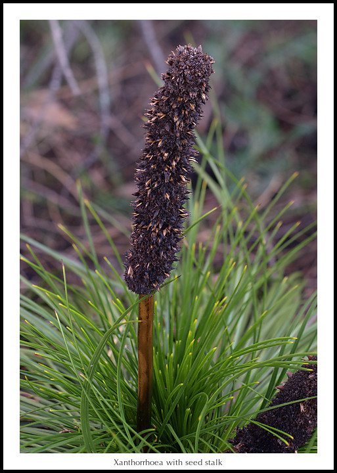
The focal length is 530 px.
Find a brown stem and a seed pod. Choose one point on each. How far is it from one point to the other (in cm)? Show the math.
Brown stem: pixel (144, 362), depth ≈ 65.7 cm
Seed pod: pixel (165, 169), depth ≈ 56.8 cm
Gap across the image ≈ 22.8 cm
Depth gap = 65.7 − 56.8 = 8.9 cm
Total distance = √(gap across the image² + depth gap²) = √(22.8² + 8.9²) = 24.5 cm
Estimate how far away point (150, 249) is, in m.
0.594
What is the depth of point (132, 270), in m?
0.614
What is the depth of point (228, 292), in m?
0.935
